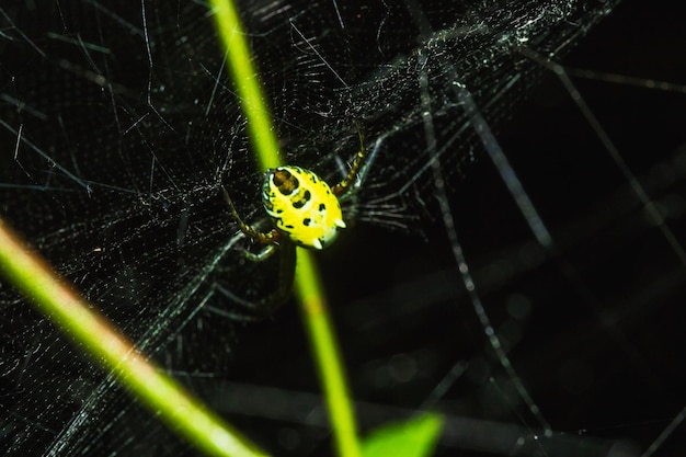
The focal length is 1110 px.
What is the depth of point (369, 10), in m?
0.107
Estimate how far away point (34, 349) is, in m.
0.095
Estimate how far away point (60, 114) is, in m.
0.136
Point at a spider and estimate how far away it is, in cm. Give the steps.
Location: (296, 217)
Endpoints: (243, 303), (355, 123)
Size in the image = √((355 − 243)² + (303 − 123)²) = 212 px
True size ≈ 1.9 cm
Distance from the camera = focal length × true size / size in the image = 1110 × 1.9 / 212 = 9.9 cm
